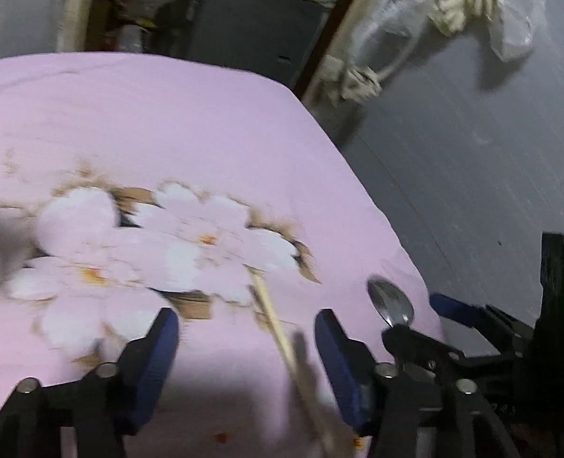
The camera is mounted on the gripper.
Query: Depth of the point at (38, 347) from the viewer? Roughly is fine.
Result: roughly 85 mm
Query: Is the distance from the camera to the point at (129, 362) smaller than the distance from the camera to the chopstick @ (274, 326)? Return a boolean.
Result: true
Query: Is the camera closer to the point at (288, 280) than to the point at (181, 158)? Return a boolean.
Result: true
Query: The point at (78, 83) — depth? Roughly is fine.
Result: roughly 201 mm
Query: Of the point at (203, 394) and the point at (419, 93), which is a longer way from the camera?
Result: the point at (419, 93)
